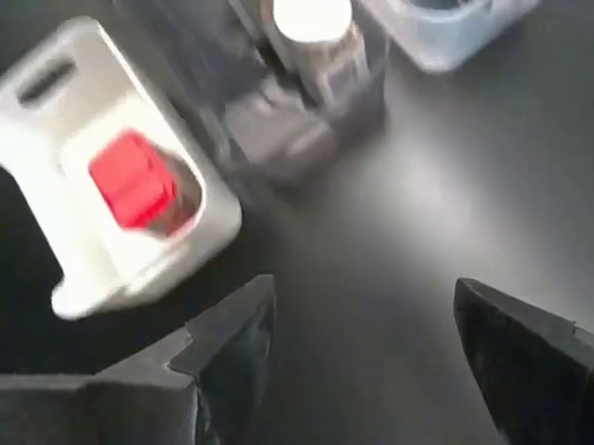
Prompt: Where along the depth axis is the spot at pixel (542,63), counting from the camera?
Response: 11.9 in

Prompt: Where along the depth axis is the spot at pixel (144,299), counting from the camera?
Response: 13.5 in

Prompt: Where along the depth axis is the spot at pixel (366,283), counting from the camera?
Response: 12.3 in

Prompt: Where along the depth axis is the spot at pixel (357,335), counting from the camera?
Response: 12.1 in

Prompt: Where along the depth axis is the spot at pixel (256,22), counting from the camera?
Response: 14.7 in

